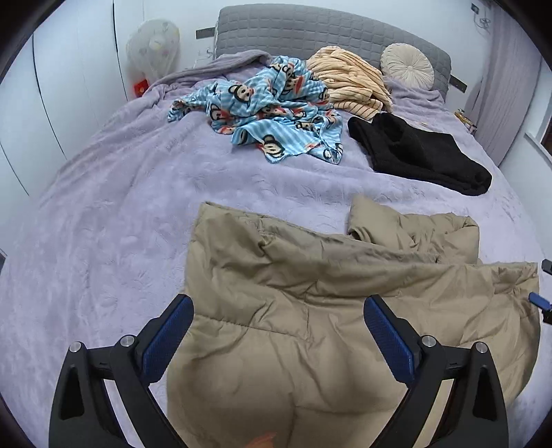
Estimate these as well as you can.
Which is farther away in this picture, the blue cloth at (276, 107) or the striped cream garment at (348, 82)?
striped cream garment
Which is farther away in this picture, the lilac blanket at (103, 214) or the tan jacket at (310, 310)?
lilac blanket
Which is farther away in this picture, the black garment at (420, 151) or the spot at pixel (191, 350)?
black garment at (420, 151)
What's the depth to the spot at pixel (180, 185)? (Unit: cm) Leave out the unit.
35.3
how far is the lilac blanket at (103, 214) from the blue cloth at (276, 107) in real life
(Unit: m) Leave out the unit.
0.454
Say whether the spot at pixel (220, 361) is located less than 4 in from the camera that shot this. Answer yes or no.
No.
